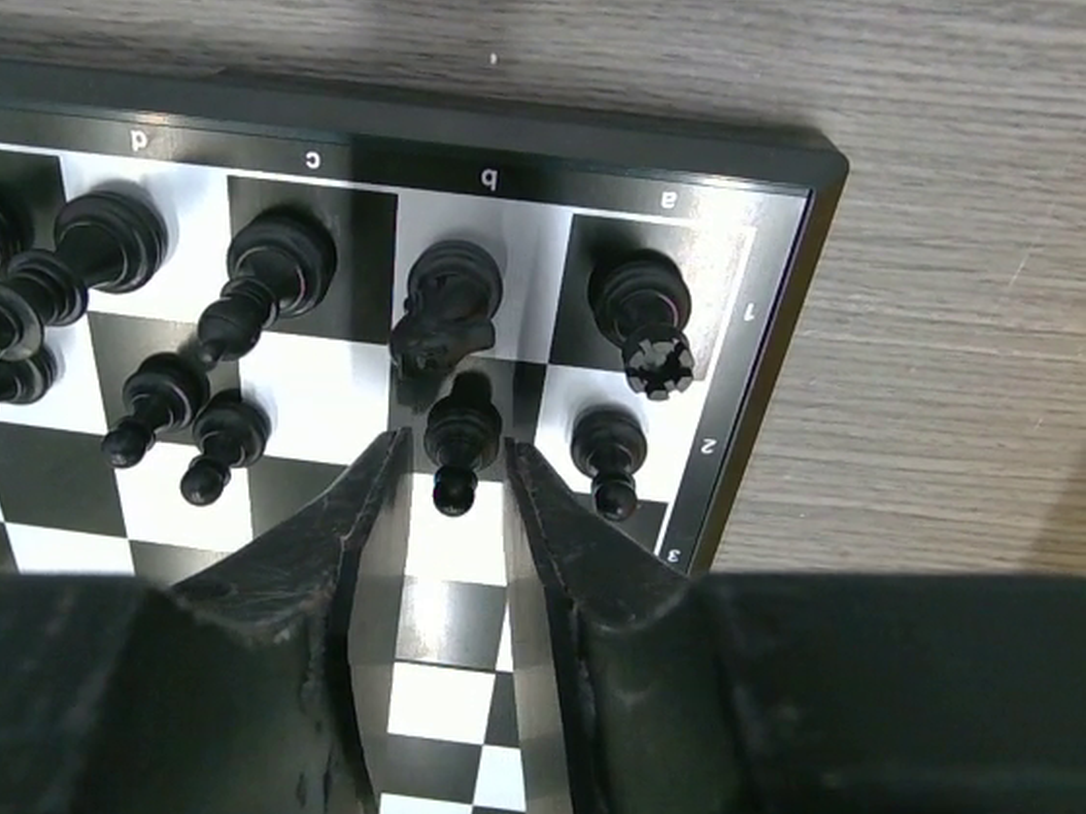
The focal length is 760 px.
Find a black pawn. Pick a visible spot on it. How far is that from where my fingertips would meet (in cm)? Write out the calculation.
Where the fingertips would meet: pixel (452, 456), depth ≈ 14.9 cm
Black pawn: pixel (234, 428), depth ≈ 15.8 cm
Ahead = object depth − fingertip depth = 15.8 − 14.9 = 0.9 cm
Right of the fingertips ≈ -4.6 cm
Down from the fingertips ≈ -0.5 cm
Distance = √(ahead² + right² + down²) = √(0.9² + (-4.6)² + (-0.5)²) = 4.7 cm
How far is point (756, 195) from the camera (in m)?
0.13
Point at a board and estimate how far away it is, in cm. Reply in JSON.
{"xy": [548, 189], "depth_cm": 13.4}
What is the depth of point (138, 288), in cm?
14.5
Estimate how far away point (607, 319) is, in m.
0.14
